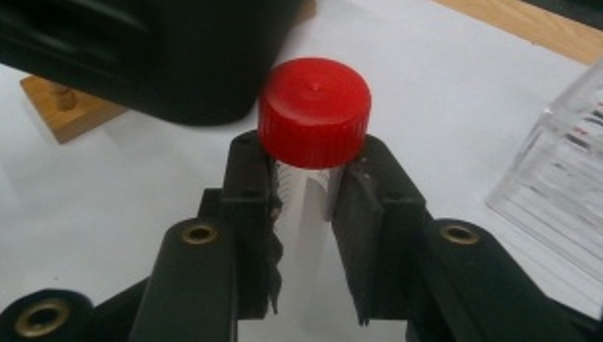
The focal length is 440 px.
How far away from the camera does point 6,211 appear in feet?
0.799

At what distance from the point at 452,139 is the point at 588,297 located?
0.368 feet

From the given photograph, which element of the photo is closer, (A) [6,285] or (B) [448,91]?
(A) [6,285]

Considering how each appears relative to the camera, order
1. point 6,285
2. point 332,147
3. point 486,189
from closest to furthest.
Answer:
point 332,147
point 6,285
point 486,189

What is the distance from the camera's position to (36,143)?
0.913ft

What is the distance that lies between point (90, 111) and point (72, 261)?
0.343 feet

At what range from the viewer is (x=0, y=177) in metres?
0.259

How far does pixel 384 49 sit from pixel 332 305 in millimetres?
220

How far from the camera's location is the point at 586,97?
216mm

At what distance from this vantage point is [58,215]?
0.243m

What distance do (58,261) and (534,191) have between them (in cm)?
27.0

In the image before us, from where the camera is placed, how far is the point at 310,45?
358mm

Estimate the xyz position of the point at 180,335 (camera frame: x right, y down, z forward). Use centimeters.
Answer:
(-1.4, 1.9, 5.1)

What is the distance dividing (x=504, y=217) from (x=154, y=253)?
194 mm

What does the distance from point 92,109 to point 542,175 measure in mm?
279

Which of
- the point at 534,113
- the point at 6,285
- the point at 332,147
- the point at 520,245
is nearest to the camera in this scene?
the point at 332,147

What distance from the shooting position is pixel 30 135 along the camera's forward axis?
0.282 meters

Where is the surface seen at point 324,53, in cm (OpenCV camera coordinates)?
(1.8, -9.6, 35.1)

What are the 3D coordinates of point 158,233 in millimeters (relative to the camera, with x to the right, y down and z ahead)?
(-80, 35, 239)

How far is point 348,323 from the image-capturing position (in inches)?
8.40

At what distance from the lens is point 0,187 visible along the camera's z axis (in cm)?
25.4

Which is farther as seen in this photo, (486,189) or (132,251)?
(486,189)

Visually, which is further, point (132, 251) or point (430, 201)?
point (430, 201)
